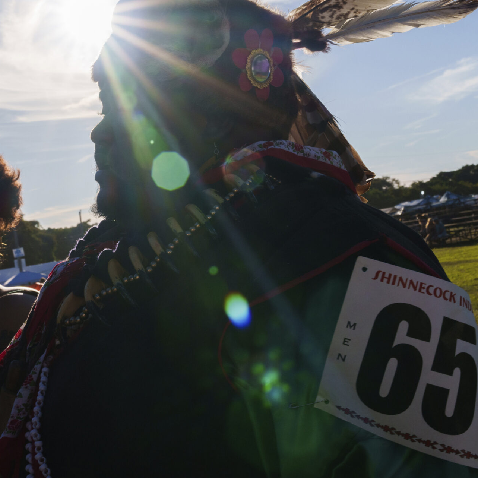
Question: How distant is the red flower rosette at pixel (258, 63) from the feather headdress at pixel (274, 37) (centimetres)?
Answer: 6.7

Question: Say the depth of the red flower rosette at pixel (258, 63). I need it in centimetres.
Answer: 70.7

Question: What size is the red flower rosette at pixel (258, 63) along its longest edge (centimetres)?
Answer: 8.2

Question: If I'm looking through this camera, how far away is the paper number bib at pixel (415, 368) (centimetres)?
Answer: 51.5

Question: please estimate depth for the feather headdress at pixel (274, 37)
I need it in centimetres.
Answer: 75.2

